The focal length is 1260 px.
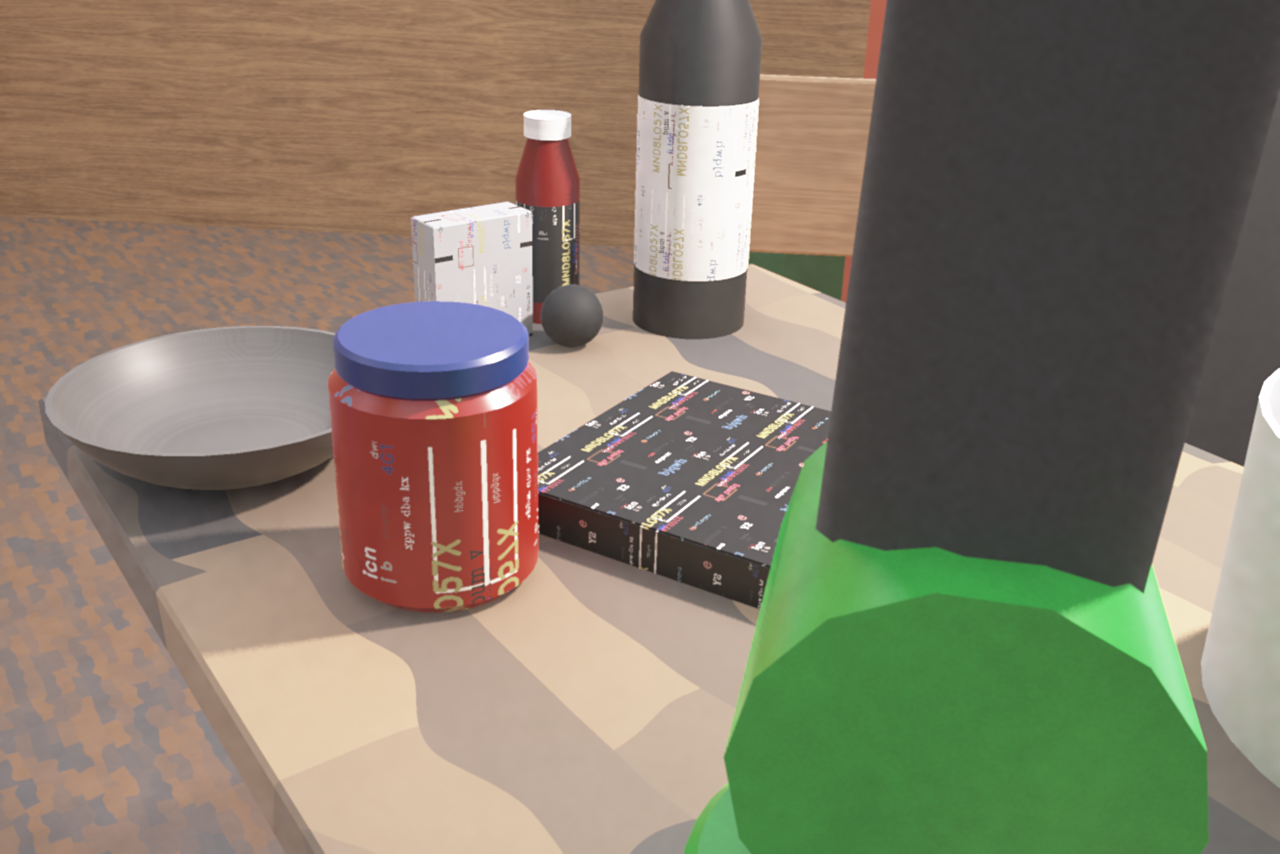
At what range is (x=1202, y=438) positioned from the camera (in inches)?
41.49

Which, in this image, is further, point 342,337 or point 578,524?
point 578,524

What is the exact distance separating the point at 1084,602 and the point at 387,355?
0.302 metres

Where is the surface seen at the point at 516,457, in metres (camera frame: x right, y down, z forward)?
(-0.050, 0.012, 0.506)

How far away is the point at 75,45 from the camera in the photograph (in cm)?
394.0

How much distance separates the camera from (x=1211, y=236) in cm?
23.7

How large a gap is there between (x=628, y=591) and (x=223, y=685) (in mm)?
168

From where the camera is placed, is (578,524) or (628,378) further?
(628,378)

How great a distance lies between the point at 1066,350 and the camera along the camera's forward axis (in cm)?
23.9

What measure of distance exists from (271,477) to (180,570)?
0.217ft

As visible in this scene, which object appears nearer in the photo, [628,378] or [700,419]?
[700,419]

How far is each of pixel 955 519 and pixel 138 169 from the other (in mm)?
4277

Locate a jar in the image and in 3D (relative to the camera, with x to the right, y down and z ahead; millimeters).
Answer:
(435,454), at (-79, 11, 485)

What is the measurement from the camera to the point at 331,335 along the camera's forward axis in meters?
0.700

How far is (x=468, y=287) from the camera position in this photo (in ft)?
2.545

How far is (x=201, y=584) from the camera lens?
0.536 meters

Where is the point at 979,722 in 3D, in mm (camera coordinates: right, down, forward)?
(69, 60, 257)

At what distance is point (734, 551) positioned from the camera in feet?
1.739

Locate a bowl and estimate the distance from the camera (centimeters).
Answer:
(203, 406), 68.5 centimeters
